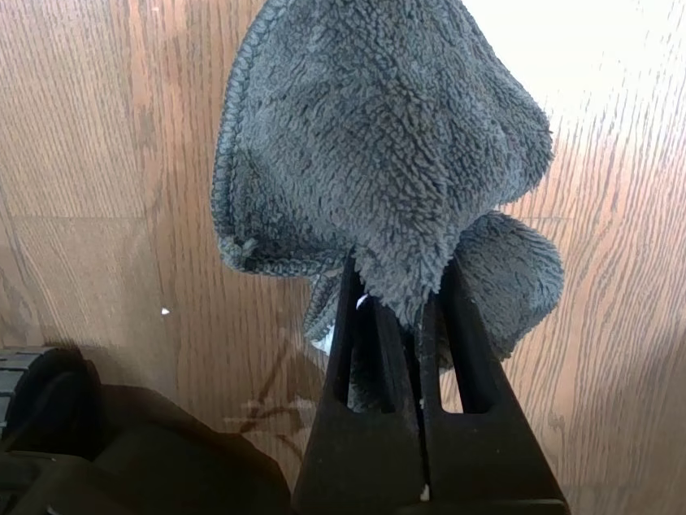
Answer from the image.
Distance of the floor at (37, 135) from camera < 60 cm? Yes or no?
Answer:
yes
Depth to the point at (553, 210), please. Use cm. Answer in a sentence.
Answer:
The camera depth at the point at (553, 210) is 45.2 cm.
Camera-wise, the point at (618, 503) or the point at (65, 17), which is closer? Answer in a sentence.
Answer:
Comparing how far the point at (618, 503) and the point at (65, 17) are from the camera, the nearer is the point at (65, 17).
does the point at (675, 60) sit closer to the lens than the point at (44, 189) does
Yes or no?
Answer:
yes
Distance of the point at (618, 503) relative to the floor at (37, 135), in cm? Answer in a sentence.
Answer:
A string stretched from the floor at (37, 135) to the point at (618, 503) would measure 69.0 cm.
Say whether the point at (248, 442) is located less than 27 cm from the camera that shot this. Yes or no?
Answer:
no
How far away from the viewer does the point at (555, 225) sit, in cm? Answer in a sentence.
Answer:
The point at (555, 225) is at a depth of 45.7 cm.
